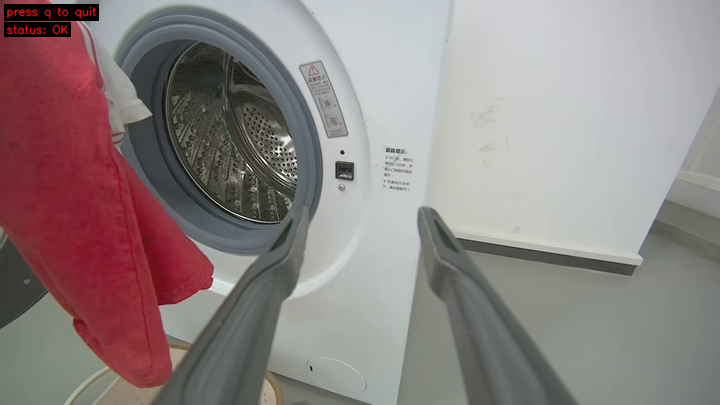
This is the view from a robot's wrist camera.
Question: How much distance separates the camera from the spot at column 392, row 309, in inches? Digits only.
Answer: 15.2

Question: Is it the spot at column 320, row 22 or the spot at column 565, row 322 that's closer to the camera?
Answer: spot at column 320, row 22

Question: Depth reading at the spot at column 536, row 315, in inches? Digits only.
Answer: 28.9

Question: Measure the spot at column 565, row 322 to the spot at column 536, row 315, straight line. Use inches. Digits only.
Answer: 2.8

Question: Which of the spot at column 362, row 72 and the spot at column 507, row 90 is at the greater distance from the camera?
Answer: spot at column 507, row 90

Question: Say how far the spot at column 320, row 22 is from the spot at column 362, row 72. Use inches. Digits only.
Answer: 2.3

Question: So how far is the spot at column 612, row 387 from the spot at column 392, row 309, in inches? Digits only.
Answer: 22.9

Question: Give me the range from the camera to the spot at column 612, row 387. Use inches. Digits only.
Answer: 21.9

